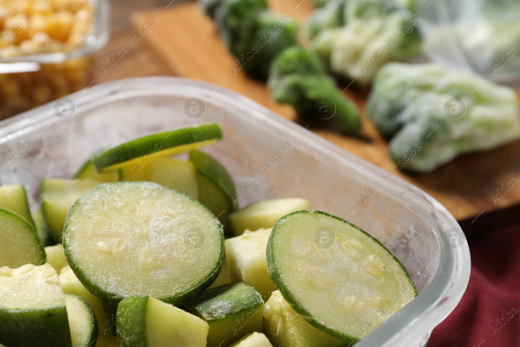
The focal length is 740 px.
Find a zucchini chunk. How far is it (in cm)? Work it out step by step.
Location: (142, 243)
Endpoints: (64, 232), (222, 254)
Size in the image = √((222 − 64)² + (254 − 232)²) = 160 px
True size ≈ 4.1 cm
Depth = focal length × true size / size in the image = 740 × 4.1 / 160 = 19.0 cm
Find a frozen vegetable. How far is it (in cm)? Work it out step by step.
Location: (336, 274)
Endpoints: (272, 231), (394, 313)
Size in the image = √((394 − 272)² + (313 − 231)²) = 147 px
True size ≈ 3.7 cm
Depth = focal length × true size / size in the image = 740 × 3.7 / 147 = 18.6 cm
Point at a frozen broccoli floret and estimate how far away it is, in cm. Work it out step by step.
Location: (311, 89)
Endpoints: (274, 59), (357, 130)
Size in the image = √((357 − 274)² + (130 − 59)²) = 109 px
True size ≈ 5.0 cm
Depth = focal length × true size / size in the image = 740 × 5.0 / 109 = 33.9 cm
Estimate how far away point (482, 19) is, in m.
0.361
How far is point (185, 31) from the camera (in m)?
0.420
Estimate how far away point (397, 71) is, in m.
0.334
